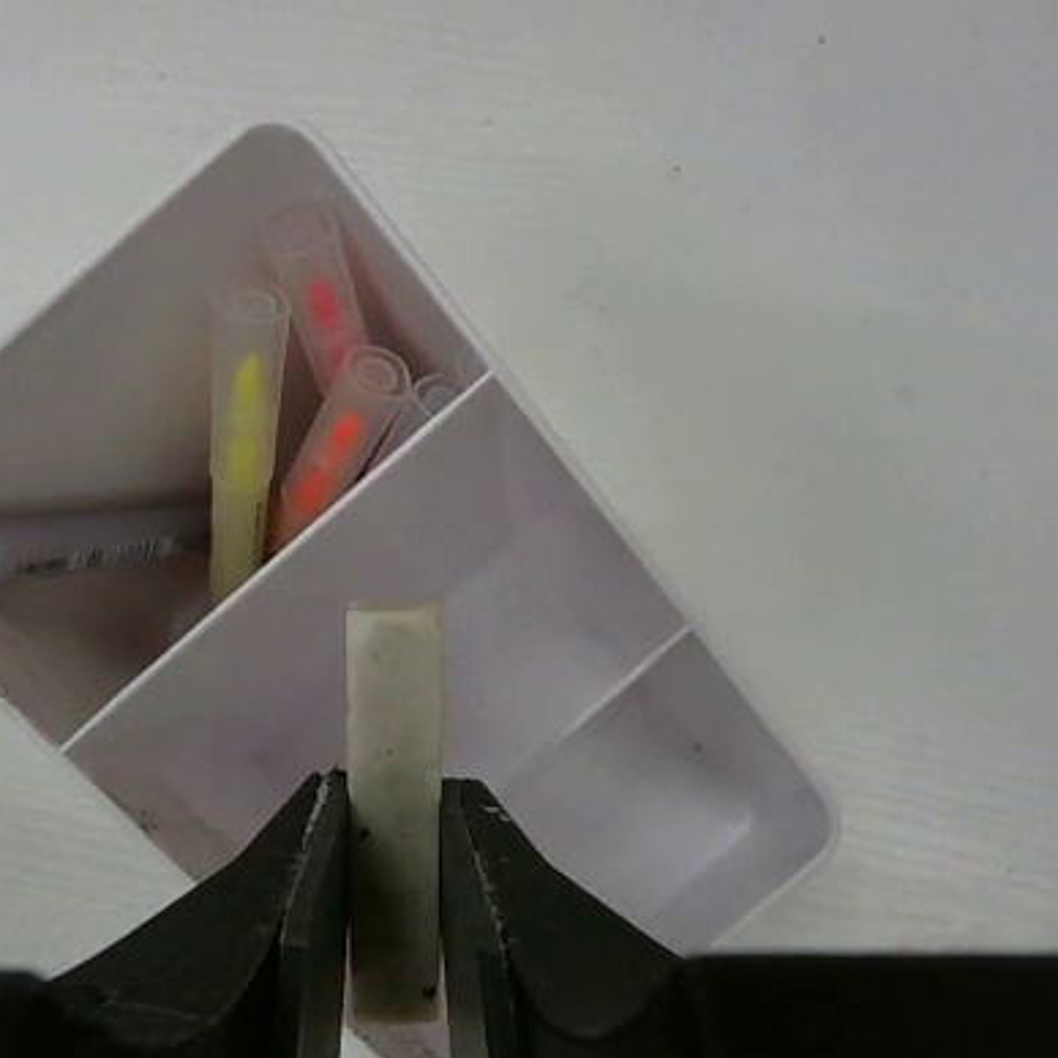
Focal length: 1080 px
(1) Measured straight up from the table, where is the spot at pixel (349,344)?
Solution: Its height is 94 mm.
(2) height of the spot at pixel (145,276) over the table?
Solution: Its height is 125 mm.
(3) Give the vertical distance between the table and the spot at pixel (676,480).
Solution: It's 0 mm up.
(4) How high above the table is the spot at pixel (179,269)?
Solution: It's 121 mm up.
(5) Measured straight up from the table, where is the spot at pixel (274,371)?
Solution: Its height is 97 mm.
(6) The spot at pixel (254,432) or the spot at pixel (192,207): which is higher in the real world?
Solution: The spot at pixel (192,207) is higher.
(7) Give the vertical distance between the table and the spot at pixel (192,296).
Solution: It's 114 mm up.
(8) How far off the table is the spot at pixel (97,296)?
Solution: Its height is 128 mm.
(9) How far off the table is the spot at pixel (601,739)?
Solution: It's 0 mm up.
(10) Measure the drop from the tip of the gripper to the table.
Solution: I'd estimate 127 mm.
